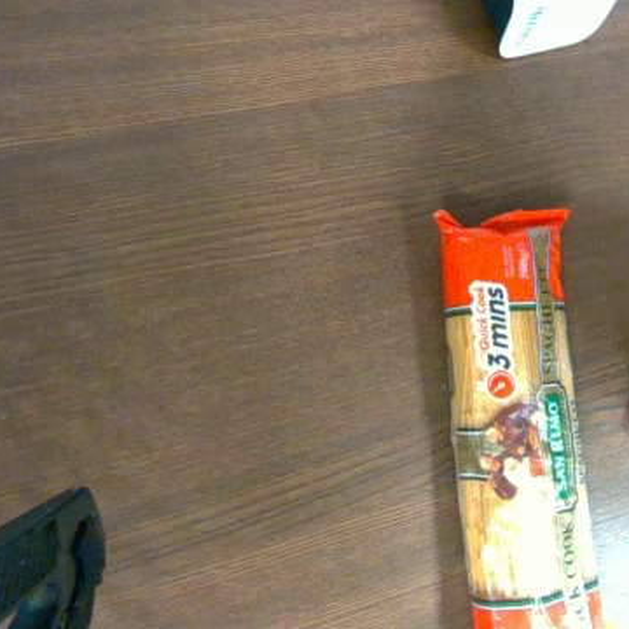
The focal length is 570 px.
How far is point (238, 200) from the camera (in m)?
0.379
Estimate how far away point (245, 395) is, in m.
0.361
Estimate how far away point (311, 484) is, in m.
0.360
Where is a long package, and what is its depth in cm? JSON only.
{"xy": [516, 435], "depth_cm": 35.2}
